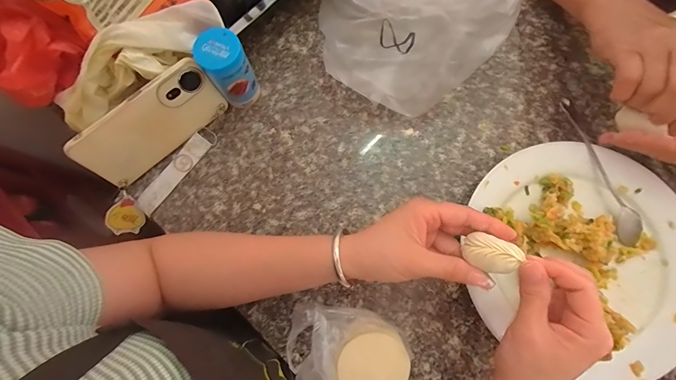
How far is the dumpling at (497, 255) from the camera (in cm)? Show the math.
Edges: (460, 236), (524, 261)
Physical size parallel to the image plane ≈ 5.5 cm
Size in pixels = √((524 − 460)² + (261 − 236)²) = 69 px
Focal length ≈ 320 px
Distance = focal length × physical size ÷ size in pixels = 320 × 5.5 ÷ 69 = 25.5 cm
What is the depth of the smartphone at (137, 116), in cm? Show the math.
Edges: (85, 168), (207, 76)
Physical size parallel to the image plane ≈ 17.5 cm
Size in pixels = √((207 − 85)² + (168 − 76)²) = 153 px
Distance = focal length × physical size ÷ size in pixels = 320 × 17.5 ÷ 153 = 36.6 cm
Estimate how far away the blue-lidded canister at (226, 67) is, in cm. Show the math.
Edges: (202, 31), (256, 99)
Physical size parallel to the image plane ≈ 10.1 cm
Size in pixels = √((256 − 202)² + (99 − 31)²) = 87 px
Distance = focal length × physical size ÷ size in pixels = 320 × 10.1 ÷ 87 = 37.1 cm
